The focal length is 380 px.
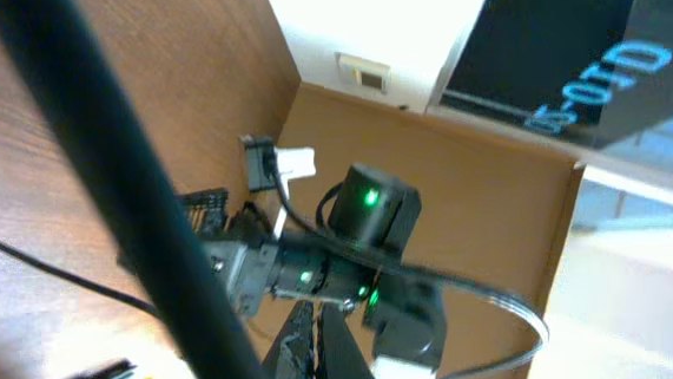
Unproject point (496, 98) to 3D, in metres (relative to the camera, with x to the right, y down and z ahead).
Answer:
(0.382, -0.217, 0.919)

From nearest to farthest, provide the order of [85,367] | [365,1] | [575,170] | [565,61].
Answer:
[85,367] → [365,1] → [565,61] → [575,170]

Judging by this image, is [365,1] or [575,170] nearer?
[365,1]

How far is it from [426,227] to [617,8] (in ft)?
1.990

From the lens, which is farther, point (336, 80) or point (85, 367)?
point (336, 80)

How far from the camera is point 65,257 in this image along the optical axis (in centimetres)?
46.1

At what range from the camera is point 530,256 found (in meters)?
0.978

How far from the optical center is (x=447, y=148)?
105.4cm

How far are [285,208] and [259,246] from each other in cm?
4.4

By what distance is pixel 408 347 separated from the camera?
0.322m

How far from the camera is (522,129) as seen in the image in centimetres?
103.1

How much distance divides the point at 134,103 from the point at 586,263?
2.188 meters

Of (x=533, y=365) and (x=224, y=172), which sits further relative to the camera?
(x=533, y=365)

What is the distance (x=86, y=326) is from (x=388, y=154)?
78.7cm

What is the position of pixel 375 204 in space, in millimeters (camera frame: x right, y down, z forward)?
(32, 12, 315)

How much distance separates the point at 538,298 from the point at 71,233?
0.983 metres

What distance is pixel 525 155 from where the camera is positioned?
1.030m

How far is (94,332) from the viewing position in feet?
1.852

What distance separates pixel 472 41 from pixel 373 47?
197 mm

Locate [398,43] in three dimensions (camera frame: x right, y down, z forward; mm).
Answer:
(124, -292, 763)

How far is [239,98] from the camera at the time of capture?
0.775 m

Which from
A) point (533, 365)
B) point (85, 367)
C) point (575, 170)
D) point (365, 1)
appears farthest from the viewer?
point (575, 170)

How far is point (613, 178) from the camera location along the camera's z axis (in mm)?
1019
